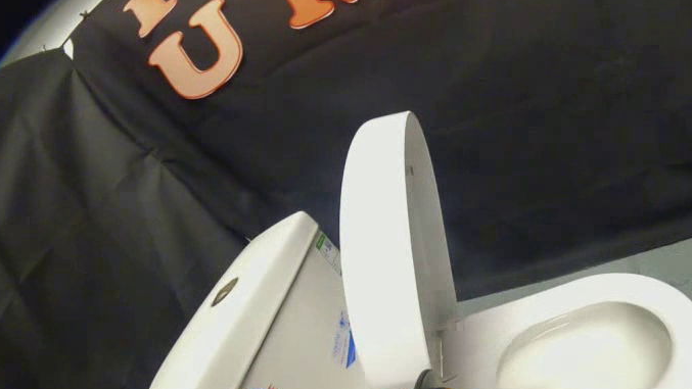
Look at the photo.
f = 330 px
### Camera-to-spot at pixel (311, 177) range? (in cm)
108.2

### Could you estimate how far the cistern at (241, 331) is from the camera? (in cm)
30.1

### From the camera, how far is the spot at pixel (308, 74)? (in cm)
88.6

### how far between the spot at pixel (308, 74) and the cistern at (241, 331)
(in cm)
80.5

